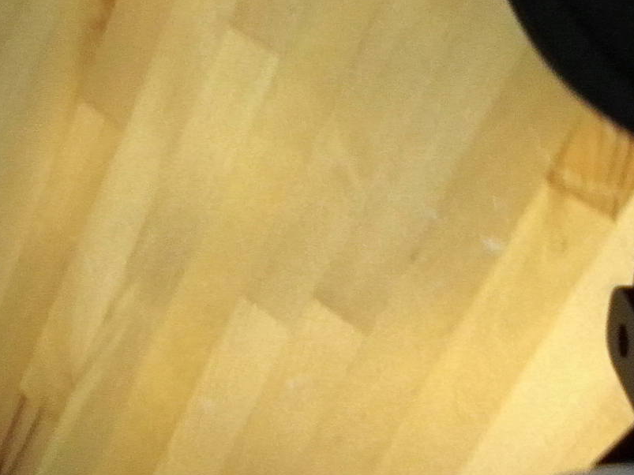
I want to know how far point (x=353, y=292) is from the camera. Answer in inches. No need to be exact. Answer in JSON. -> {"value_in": 12}
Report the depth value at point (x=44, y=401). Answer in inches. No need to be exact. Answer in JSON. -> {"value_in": 16}
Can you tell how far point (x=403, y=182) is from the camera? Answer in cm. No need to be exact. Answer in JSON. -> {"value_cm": 30}
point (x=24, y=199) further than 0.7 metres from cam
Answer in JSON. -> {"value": false}
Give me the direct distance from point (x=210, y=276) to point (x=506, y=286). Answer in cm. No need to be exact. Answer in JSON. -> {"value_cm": 13}
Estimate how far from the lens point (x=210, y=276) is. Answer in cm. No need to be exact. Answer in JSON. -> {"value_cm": 35}
